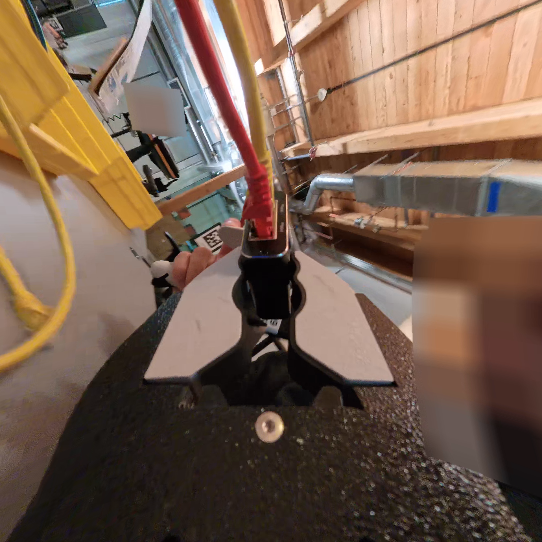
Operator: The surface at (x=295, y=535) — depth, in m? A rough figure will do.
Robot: roughly 0.04 metres
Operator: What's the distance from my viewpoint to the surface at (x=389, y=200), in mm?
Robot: roughly 2199 millimetres
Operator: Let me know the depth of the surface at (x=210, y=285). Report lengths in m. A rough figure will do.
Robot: roughly 0.10 metres
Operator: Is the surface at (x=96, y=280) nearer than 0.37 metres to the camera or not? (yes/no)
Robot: yes
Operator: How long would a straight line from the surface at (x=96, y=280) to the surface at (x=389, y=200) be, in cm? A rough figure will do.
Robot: roughly 245 centimetres
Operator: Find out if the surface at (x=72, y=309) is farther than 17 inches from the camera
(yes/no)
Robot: no
